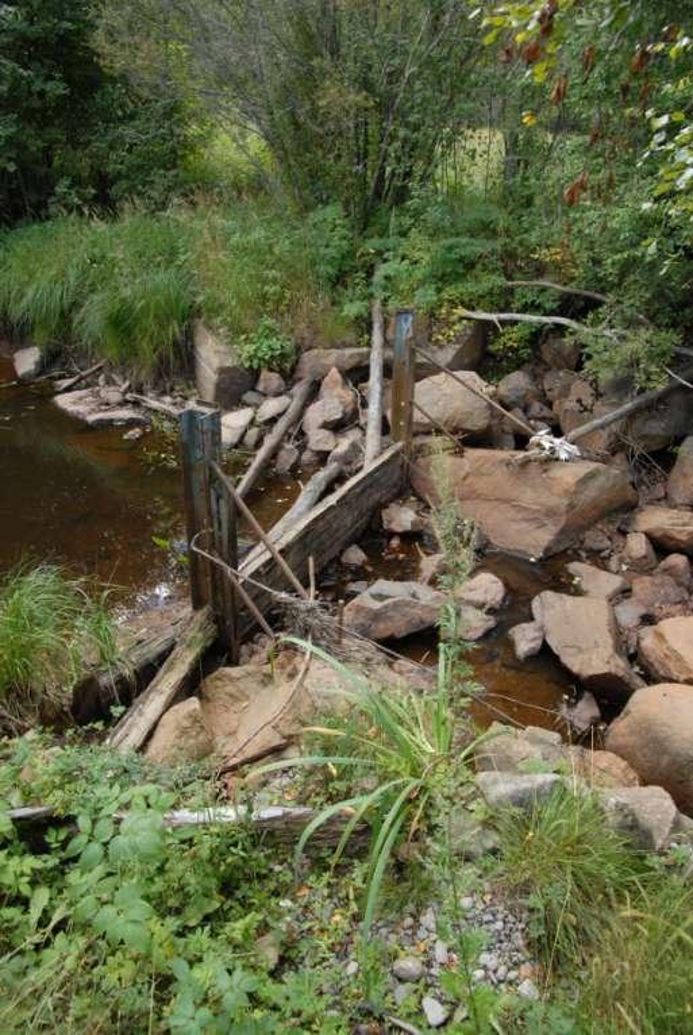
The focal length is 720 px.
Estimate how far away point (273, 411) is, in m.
6.988
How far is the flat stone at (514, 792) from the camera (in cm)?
246.1
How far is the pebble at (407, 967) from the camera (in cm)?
212.1
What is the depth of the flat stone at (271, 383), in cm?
727.3
